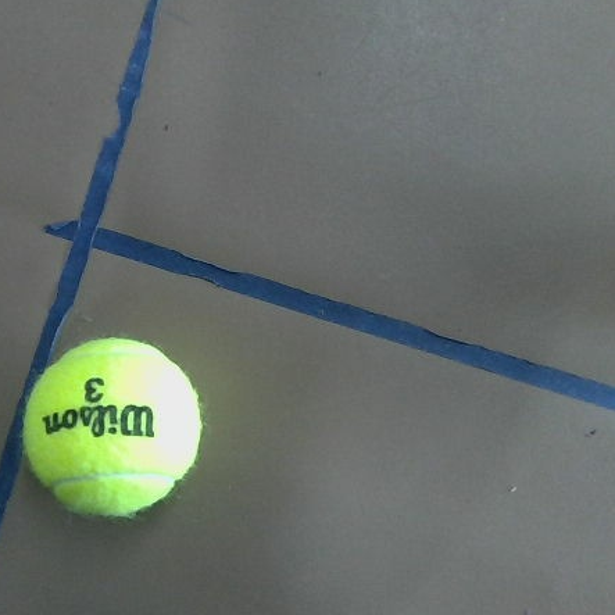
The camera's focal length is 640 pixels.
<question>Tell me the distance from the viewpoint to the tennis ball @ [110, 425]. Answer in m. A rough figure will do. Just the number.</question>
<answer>0.23</answer>
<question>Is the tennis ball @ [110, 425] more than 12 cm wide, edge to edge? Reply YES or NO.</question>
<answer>NO.</answer>
